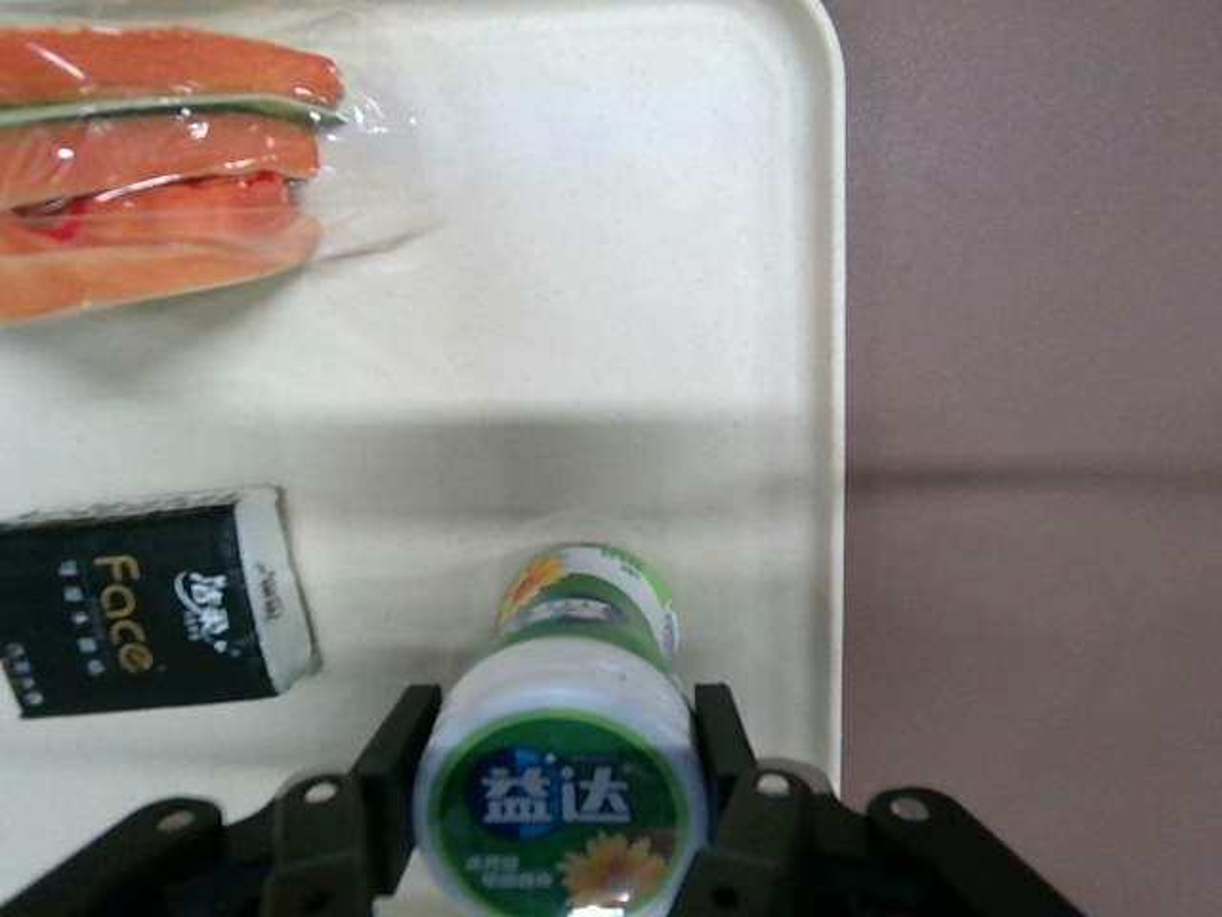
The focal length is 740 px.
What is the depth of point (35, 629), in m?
0.186
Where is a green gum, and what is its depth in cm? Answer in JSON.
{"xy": [568, 755], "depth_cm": 13.0}
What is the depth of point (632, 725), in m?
0.129
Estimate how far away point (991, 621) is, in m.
0.210
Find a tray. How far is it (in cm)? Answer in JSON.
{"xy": [631, 344], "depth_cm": 19.6}
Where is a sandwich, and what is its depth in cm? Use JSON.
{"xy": [163, 161], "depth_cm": 14.6}
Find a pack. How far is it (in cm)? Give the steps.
Location: (151, 602)
Edges: (143, 504), (164, 707)
Size in pixels = sqrt((164 - 143)^2 + (707 - 504)^2) = 204 px
True size ≈ 5.3 cm
Depth = focal length * true size / size in pixels = 740 * 5.3 / 204 = 19.2 cm
